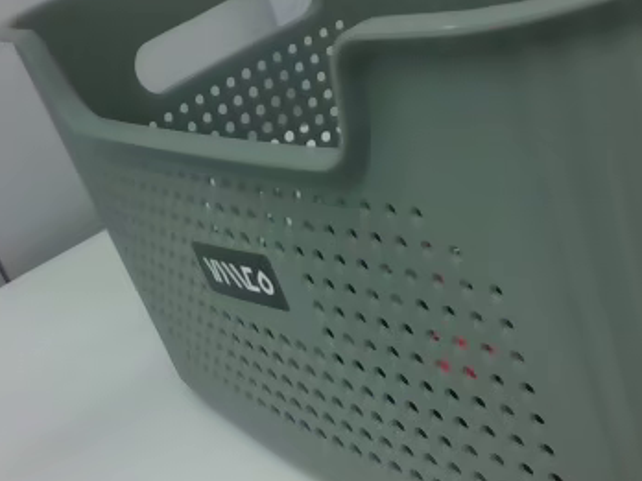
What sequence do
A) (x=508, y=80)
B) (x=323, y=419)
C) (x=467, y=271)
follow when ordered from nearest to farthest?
1. (x=508, y=80)
2. (x=467, y=271)
3. (x=323, y=419)

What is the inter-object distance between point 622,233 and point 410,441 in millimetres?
130

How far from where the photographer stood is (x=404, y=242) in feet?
0.981

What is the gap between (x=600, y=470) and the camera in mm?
292

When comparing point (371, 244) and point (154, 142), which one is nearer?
point (371, 244)

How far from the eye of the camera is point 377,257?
312 millimetres

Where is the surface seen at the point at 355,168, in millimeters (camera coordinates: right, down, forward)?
(9, -19, 292)

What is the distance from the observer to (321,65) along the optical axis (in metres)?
0.591

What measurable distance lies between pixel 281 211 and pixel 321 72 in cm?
26.8

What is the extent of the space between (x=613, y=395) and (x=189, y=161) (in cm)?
15.8

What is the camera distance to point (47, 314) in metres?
0.698

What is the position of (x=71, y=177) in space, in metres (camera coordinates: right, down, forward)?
(-0.186, -0.047, 0.824)

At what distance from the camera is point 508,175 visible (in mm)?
257

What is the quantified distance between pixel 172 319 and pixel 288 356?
108 mm

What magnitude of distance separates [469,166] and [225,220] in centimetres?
12.8

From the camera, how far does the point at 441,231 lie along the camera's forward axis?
11.19 inches

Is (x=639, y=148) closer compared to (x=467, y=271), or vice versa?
(x=639, y=148)

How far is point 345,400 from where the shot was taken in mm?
376

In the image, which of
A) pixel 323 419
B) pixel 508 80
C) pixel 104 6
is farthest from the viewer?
pixel 104 6

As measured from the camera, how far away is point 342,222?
1.032 ft

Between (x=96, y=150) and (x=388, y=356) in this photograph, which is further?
(x=96, y=150)

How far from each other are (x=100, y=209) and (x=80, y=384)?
0.486ft

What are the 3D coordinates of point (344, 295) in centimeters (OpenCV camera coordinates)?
(0.7, 1.7, 33.8)
